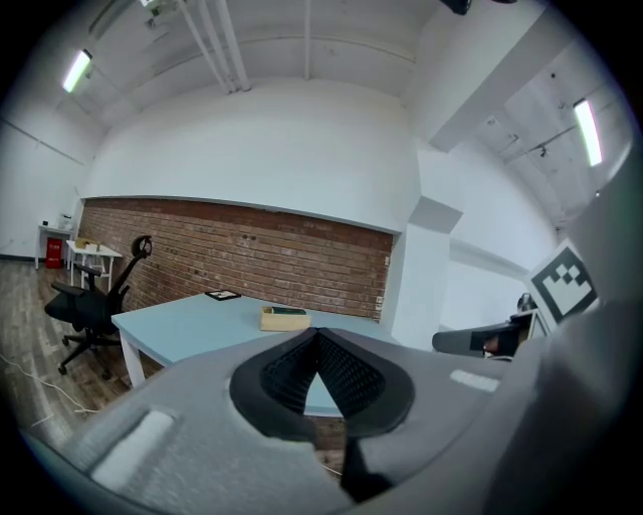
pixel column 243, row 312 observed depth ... 30 in
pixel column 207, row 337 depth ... 17 in
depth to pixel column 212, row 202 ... 41 in
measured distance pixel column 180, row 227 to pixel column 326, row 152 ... 55 in
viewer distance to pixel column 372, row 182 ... 40 in
